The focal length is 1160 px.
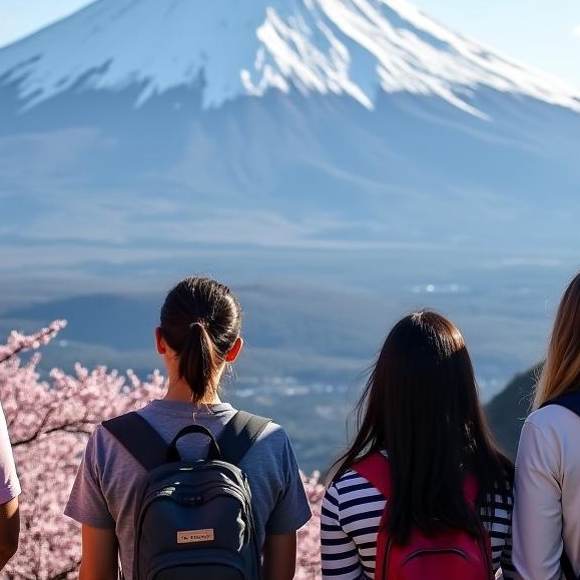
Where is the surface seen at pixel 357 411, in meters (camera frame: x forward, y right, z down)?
(2.56, 0.15, 0.26)

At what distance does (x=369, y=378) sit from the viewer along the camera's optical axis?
2515 mm

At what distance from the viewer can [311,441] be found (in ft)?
192

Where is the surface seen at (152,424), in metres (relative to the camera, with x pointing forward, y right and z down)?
(2.44, -0.29, 0.28)

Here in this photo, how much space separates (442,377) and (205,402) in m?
0.49

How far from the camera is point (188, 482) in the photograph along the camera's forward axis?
2.29 m

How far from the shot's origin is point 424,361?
7.86 feet

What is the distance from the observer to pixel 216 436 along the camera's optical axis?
94.9 inches

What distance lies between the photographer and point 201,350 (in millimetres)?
2417

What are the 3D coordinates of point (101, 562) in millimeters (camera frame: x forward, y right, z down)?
(2513, -403, 580)

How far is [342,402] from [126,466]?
69708mm

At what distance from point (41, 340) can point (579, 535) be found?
206 inches

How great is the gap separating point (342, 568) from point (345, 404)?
63.9 metres

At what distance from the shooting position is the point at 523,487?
2.39 m

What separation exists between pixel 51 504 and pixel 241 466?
5.15 m

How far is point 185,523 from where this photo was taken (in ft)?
7.41

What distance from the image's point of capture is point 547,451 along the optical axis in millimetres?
2373

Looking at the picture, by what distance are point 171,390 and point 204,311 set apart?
18 cm
